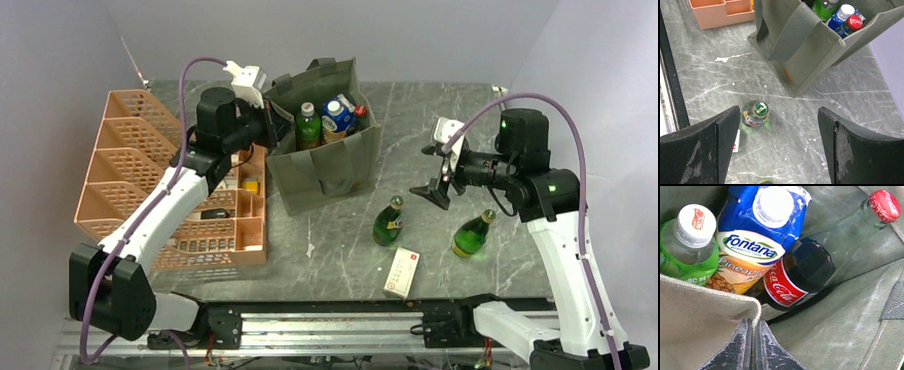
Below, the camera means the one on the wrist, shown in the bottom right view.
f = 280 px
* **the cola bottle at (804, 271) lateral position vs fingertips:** 45 mm right
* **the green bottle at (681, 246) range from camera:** 219 mm
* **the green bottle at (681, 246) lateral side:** Left
